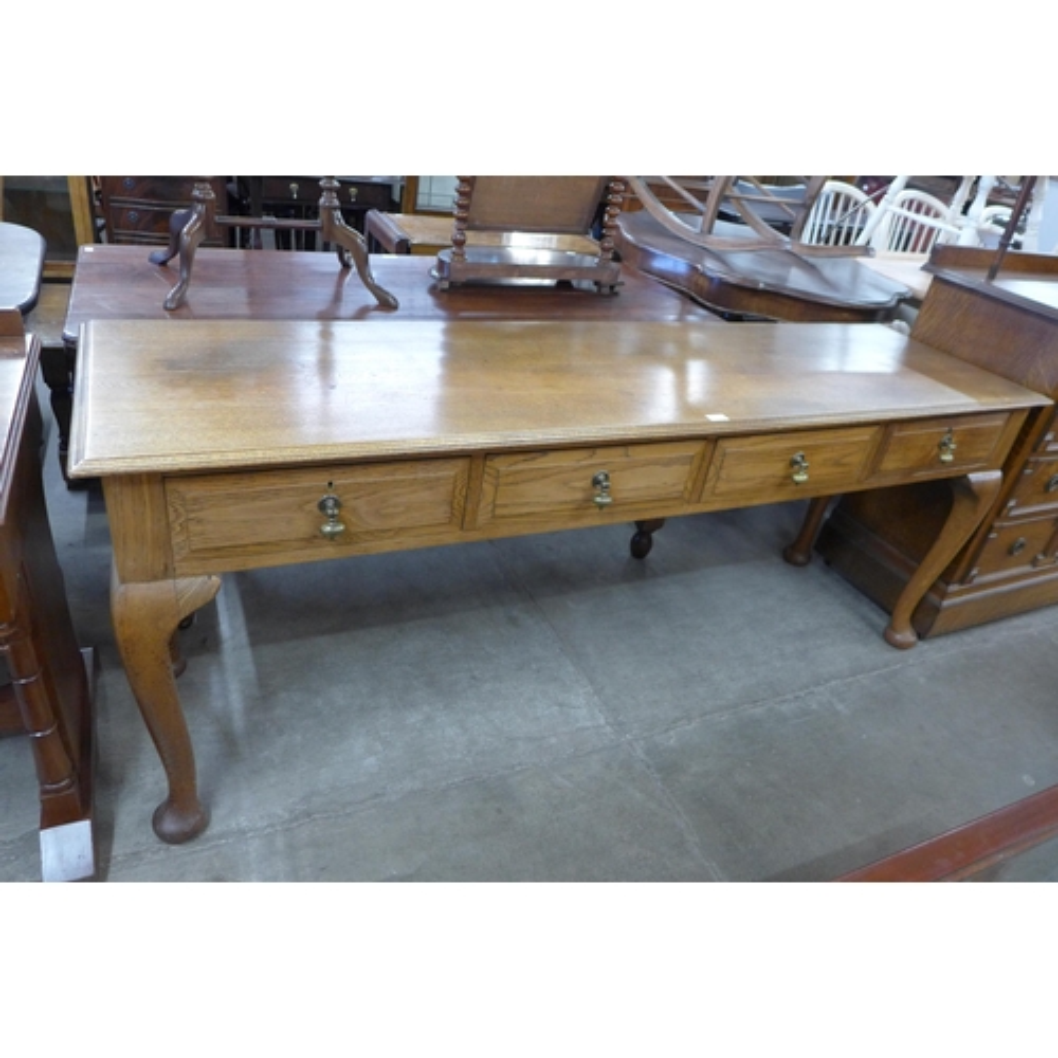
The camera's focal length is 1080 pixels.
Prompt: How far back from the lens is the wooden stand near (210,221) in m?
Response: 2.46 m.

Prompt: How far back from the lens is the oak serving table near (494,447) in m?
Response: 1.84 m.

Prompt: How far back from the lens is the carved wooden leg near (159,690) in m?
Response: 1.85 m.

